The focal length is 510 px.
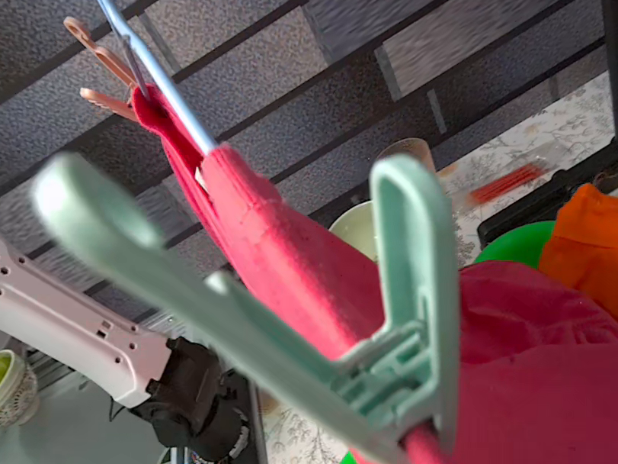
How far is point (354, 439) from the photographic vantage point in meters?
0.077

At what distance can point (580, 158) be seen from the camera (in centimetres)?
65.1

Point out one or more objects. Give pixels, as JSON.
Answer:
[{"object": "pale blue wire hanger", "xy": [184, 111]}]

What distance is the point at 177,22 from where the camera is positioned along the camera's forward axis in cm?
67.1

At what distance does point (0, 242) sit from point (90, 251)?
46.5 cm

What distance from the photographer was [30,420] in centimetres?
83.8

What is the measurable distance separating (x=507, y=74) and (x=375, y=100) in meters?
0.211

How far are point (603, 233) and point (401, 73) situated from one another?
415 millimetres

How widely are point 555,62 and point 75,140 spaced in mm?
705

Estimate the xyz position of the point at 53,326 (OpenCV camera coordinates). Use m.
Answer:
(-0.226, 0.081, 0.470)

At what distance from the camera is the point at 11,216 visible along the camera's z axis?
2.457 ft

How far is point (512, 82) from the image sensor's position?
2.620ft

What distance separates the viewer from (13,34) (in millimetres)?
645

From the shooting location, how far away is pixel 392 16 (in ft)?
2.349

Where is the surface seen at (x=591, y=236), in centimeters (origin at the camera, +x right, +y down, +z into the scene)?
(24.4, 0.4, 42.4)
